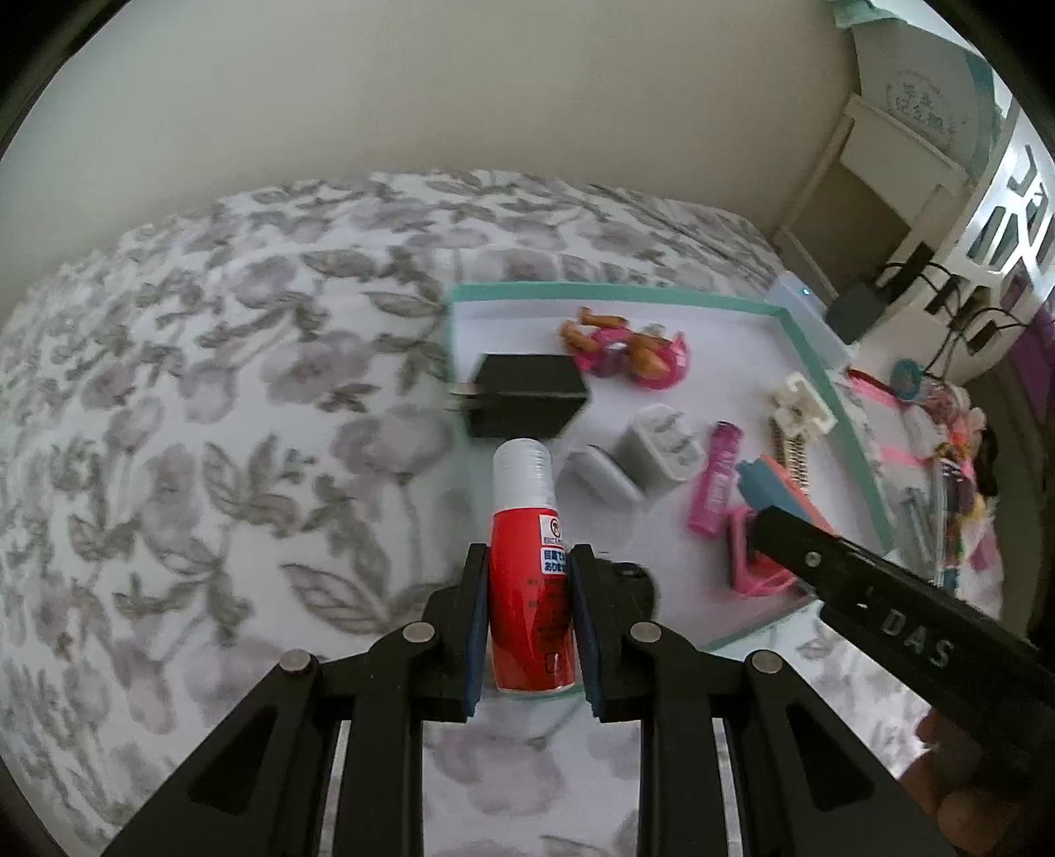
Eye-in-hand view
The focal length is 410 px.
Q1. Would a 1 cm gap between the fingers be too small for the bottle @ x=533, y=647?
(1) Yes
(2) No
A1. (1)

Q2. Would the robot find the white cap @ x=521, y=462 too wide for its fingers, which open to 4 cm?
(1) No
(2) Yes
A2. (1)

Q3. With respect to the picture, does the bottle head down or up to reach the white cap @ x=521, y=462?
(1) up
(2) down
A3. (1)

